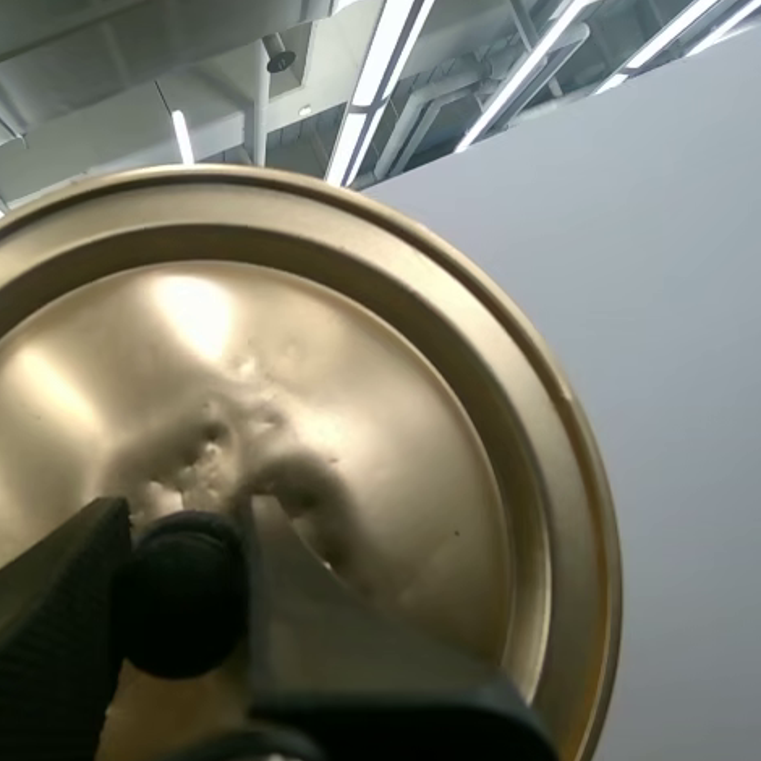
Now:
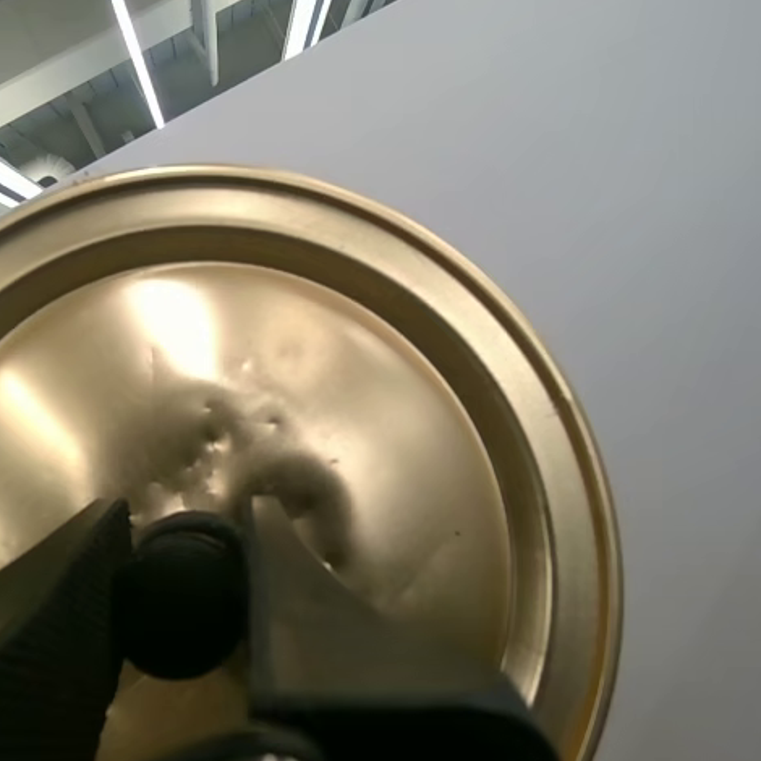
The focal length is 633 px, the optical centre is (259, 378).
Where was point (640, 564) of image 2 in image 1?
[680, 730]
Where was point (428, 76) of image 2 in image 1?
[471, 220]
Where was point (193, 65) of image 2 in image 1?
hidden
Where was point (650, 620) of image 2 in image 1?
out of view
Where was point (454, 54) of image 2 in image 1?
[496, 202]
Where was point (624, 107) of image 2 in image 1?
[658, 261]
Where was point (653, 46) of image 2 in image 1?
[685, 208]
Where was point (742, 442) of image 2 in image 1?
out of view
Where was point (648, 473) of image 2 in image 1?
[687, 629]
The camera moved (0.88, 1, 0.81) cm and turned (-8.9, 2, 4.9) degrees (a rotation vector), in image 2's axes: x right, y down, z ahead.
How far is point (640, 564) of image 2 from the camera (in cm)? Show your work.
Same point in image 1: (680, 730)
Lens distortion: small
Corrected for the turn = (680, 730) rotated by (8.9, -2, -4.9) degrees = (645, 573)
Shift in y = 573 - 564 = 9 px, too small to triangulate
Depth: about 47.1 cm
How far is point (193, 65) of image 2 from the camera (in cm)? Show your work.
Same point in image 1: hidden, so can't triangulate
Depth: about 372.7 cm
